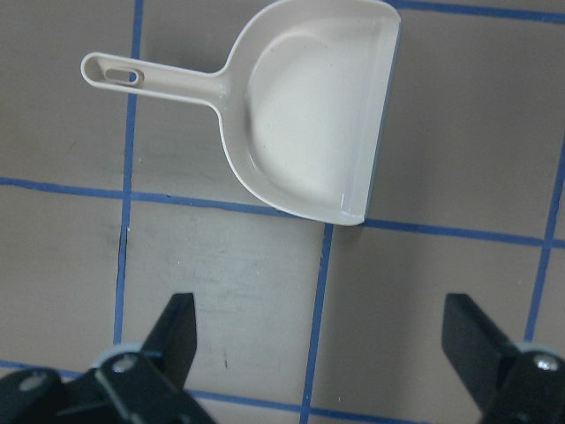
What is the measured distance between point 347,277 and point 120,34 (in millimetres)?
384

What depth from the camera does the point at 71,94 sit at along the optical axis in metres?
0.476

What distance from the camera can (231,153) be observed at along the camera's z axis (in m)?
0.468

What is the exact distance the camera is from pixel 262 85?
468 millimetres

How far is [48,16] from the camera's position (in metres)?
0.476

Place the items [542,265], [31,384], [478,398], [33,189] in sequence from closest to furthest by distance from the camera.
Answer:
1. [31,384]
2. [478,398]
3. [542,265]
4. [33,189]

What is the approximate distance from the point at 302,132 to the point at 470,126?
18.5 cm

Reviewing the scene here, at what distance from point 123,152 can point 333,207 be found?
0.252m

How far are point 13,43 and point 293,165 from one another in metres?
0.361

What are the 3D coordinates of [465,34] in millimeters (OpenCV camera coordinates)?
(197, -194, 447)

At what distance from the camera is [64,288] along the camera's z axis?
0.486m

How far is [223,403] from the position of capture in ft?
1.581

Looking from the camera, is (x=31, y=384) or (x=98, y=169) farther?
(x=98, y=169)

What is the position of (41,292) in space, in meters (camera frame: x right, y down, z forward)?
(-0.293, 0.098, 0.488)

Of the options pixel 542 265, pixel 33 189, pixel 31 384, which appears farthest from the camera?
pixel 33 189

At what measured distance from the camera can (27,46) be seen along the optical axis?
0.478 meters

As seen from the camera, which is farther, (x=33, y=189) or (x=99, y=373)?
(x=33, y=189)

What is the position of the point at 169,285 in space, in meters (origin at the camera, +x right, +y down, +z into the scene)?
(-0.137, 0.088, 0.478)

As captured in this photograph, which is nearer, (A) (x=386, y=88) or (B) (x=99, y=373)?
(B) (x=99, y=373)

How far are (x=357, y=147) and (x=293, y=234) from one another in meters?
0.123

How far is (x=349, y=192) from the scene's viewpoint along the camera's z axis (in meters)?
0.468

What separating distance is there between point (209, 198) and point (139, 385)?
389 millimetres

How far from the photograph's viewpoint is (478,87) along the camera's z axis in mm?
449
